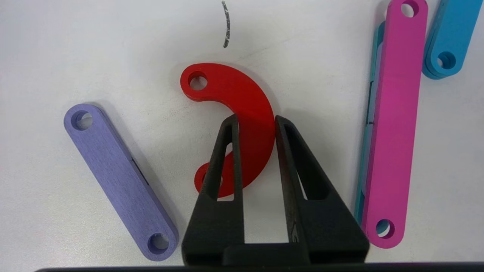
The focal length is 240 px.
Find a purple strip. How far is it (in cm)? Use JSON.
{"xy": [119, 181], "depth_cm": 11.9}
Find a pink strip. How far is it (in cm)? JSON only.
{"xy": [395, 125], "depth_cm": 12.2}
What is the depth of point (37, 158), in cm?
12.7
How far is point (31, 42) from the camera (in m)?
0.132
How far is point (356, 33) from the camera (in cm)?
13.8
